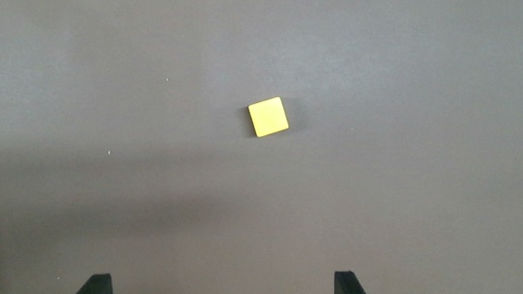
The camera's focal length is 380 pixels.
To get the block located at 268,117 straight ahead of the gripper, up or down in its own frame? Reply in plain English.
In the tool frame, pointing straight at the block located at 268,117 requires the gripper to move up.
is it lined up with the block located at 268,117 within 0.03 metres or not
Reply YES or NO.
NO.
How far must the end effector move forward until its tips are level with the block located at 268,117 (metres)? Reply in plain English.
In the gripper's forward direction, the gap from the tips to the block located at 268,117 measures 0.423 metres.
